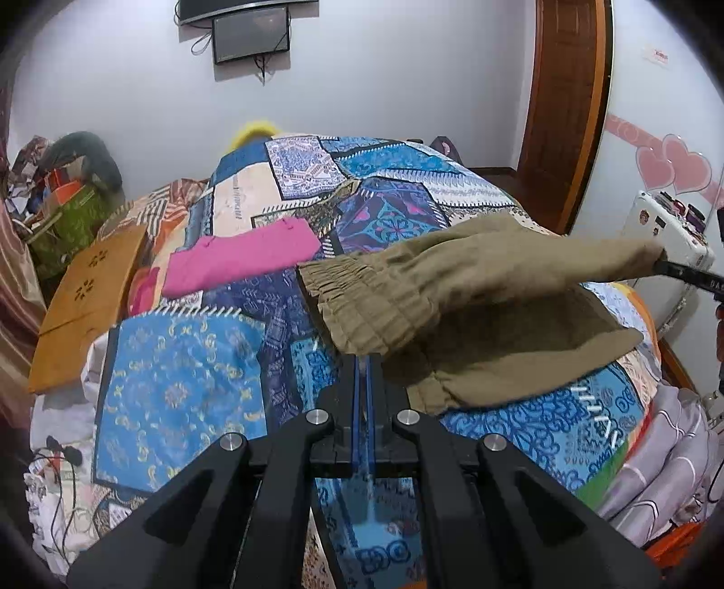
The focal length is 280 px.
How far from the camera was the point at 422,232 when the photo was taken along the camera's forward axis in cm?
42.6

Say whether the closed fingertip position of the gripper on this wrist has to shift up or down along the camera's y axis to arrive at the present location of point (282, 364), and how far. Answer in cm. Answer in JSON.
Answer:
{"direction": "down", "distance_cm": 3.7}

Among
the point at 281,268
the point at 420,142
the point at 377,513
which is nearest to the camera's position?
the point at 377,513

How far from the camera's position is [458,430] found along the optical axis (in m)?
0.140

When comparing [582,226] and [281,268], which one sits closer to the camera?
[281,268]

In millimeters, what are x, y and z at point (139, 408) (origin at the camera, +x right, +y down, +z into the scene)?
(-220, 114, 188)

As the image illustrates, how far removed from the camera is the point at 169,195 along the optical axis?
2.656 ft

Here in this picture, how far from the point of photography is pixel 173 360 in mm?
236

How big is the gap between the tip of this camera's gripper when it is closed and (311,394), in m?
0.099

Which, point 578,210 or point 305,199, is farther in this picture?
point 578,210

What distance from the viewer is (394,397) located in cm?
9.1

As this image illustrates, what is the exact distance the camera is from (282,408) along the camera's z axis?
0.225 metres

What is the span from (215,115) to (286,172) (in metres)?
1.028

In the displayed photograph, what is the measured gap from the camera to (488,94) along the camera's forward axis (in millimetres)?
1595

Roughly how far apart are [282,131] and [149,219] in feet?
3.220

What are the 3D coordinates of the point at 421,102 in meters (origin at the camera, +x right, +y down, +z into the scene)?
(0.389, -1.277, 1.526)

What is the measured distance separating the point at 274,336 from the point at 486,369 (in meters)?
0.210

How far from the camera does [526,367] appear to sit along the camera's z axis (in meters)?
0.159

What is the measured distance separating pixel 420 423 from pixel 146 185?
6.039 feet

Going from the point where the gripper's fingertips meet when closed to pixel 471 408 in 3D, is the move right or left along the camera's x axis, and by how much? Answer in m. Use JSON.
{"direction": "right", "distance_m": 0.065}

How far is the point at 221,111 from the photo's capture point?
44.91 inches

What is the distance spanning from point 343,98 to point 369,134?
0.307m

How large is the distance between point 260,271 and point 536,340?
0.340 meters

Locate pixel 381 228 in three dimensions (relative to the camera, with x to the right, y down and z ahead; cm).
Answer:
(2.7, -9.7, 41.5)

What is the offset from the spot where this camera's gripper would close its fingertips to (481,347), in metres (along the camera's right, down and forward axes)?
(0.078, 0.002, 0.040)

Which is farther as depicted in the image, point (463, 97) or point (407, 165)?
point (463, 97)

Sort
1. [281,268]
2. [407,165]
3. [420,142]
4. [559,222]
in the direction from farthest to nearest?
1. [559,222]
2. [420,142]
3. [407,165]
4. [281,268]
